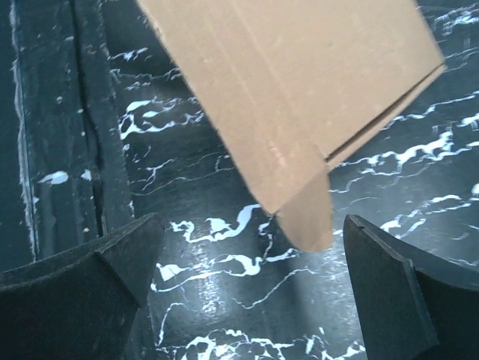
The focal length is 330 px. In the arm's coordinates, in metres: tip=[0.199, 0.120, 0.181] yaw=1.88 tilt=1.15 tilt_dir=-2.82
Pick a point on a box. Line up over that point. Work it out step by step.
Box: pixel (305, 70)
Where the gripper would land: (260, 250)
Offset right in the image ≈ 0.032 m
Offset up in the image ≈ 0.100 m
Image right, in the arm's axes = (cos(yaw), sin(yaw)) = (cos(1.88), sin(1.88)) = (-0.304, 0.953)
Image up, in the arm's axes = (-sin(yaw), cos(yaw)) = (-0.953, -0.304)
Move = offset right * image right + offset up * image up = 0.032 * (-0.304, 0.953) + 0.100 * (-0.953, -0.304) = (-0.105, 0.000) m
Goal = tip + move = (0.199, 0.120) + (-0.105, 0.000) = (0.094, 0.120) m
Distance to move = sqrt((-0.105)^2 + 0.000^2) = 0.105 m
Lined up before moving (within 0.02 m)? 0.105 >= 0.02, so no
